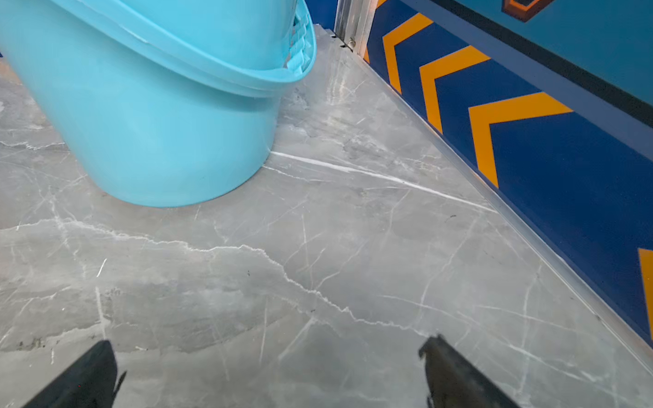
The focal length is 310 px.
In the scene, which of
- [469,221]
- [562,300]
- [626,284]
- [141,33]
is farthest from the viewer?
[626,284]

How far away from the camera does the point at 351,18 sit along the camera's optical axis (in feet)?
1.462

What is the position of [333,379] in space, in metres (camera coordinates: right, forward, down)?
(0.002, 0.168, 0.083)

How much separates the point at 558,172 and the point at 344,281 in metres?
0.214

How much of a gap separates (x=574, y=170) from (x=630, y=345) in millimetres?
124

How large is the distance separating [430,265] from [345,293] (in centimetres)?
6.3

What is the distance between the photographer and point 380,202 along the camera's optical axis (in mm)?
247

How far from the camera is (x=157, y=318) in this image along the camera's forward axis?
0.165 meters

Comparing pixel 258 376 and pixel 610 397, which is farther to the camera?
pixel 610 397

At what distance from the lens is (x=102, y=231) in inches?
7.38

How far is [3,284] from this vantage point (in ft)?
0.510

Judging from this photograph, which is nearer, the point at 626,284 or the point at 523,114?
the point at 626,284

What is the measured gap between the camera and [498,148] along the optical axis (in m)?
0.335

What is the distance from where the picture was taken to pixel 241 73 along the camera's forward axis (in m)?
0.125

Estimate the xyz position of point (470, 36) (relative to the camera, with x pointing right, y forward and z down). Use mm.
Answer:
(140, 329, -157)

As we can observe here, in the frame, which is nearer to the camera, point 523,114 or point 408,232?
point 408,232

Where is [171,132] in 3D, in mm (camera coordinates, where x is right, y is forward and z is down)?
(-84, 153, -36)

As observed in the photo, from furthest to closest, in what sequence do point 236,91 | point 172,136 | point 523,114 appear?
point 523,114, point 172,136, point 236,91

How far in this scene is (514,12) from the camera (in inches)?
11.43

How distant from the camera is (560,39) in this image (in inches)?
10.57

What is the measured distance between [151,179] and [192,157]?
1.28 inches

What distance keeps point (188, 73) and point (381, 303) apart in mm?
159

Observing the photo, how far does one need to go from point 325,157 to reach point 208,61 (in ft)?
0.538
